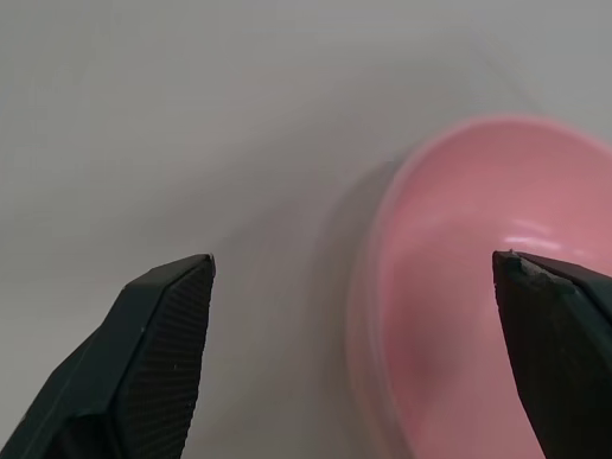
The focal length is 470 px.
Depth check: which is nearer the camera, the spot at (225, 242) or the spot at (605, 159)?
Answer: I'd say the spot at (225, 242).
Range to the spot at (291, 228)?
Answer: That's 170 mm.
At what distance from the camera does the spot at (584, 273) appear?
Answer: The spot at (584, 273) sits about 79 mm away.
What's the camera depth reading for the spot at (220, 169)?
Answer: The depth is 173 mm.
